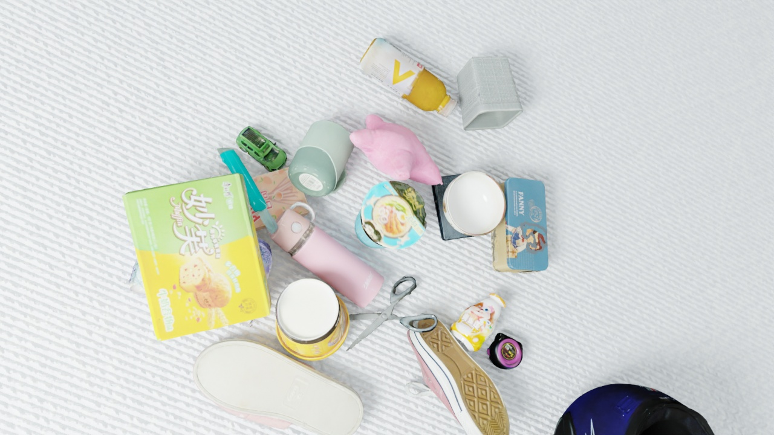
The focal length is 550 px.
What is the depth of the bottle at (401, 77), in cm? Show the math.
Edge pixels: (366, 49), (454, 108)
Real size parallel to the image plane ≈ 19.3 cm
Size in the image = sqrt((454 - 366)^2 + (108 - 49)^2) = 106 px
Depth = focal length * real size / size in the image = 550 * 19.3 / 106 = 100.1 cm
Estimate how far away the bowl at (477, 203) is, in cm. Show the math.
Edge pixels: (473, 170), (473, 236)
Real size parallel to the image plane ≈ 11.6 cm
Size in the image = 236 - 170 = 66 px
Depth = focal length * real size / size in the image = 550 * 11.6 / 66 = 96.7 cm
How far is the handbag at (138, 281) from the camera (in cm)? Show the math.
Edge pixels: (129, 275), (273, 257)
Real size parallel to the image plane ≈ 22.2 cm
Size in the image = sqrt((273 - 129)^2 + (275 - 257)^2) = 145 px
Depth = focal length * real size / size in the image = 550 * 22.2 / 145 = 84.2 cm
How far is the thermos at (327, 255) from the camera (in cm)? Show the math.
Edge pixels: (282, 213), (371, 301)
Real size parallel to the image plane ≈ 20.4 cm
Size in the image = sqrt((371 - 282)^2 + (301 - 213)^2) = 125 px
Depth = focal length * real size / size in the image = 550 * 20.4 / 125 = 89.8 cm
